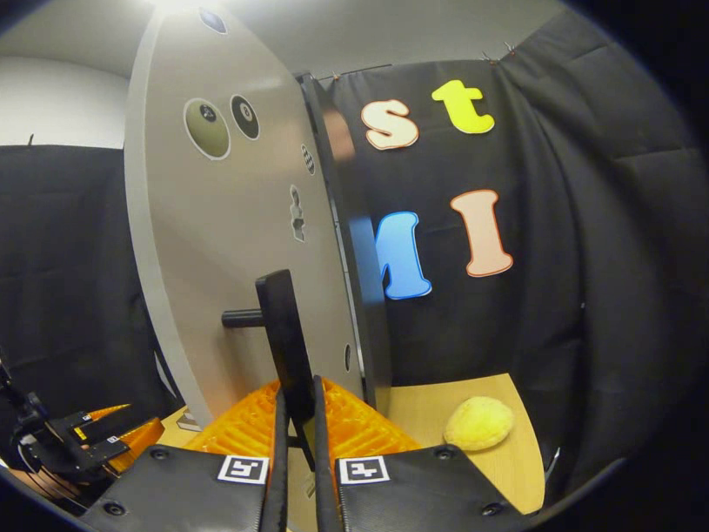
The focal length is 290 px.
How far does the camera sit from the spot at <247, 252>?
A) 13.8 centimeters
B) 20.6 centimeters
A
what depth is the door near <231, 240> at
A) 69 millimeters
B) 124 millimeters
B
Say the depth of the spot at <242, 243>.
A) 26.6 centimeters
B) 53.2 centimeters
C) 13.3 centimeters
C
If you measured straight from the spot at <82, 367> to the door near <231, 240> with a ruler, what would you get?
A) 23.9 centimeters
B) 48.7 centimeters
B
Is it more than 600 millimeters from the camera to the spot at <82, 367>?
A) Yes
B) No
B
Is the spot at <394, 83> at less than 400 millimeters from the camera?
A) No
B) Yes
A
